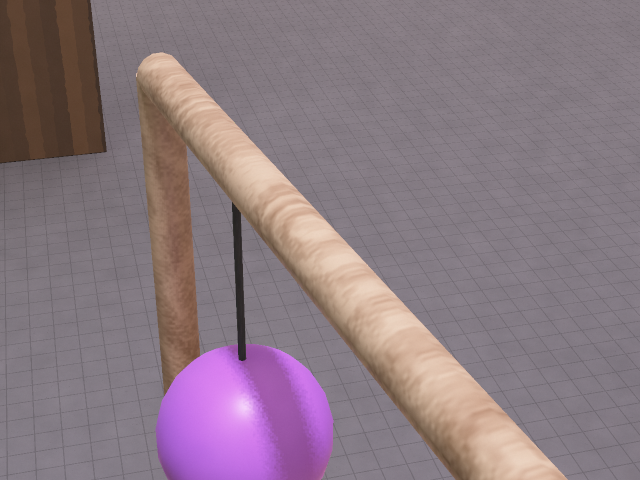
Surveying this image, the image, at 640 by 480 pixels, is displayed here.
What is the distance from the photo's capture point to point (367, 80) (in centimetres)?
317.0

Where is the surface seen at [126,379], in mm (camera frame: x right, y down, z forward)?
(-355, 256, 1921)

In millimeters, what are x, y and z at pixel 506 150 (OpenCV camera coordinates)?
(491, -236, 2758)

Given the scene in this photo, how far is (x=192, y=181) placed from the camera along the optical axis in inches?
102.20

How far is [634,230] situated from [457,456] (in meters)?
2.325

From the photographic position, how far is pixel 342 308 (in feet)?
0.723

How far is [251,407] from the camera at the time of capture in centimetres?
31.1

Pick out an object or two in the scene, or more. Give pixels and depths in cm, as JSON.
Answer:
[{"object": "ball", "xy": [244, 419], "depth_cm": 30.9}]

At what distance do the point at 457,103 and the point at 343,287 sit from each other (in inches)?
112.45

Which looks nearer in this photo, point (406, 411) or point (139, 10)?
point (406, 411)

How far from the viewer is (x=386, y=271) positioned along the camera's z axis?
2244mm

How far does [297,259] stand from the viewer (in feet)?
0.782

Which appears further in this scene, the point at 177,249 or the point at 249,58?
the point at 249,58

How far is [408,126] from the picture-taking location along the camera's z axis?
2885mm

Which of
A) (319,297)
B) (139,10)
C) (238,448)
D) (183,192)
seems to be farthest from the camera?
(139,10)

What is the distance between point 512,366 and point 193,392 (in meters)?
1.702

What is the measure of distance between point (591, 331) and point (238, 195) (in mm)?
1885

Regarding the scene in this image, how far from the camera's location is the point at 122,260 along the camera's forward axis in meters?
2.275
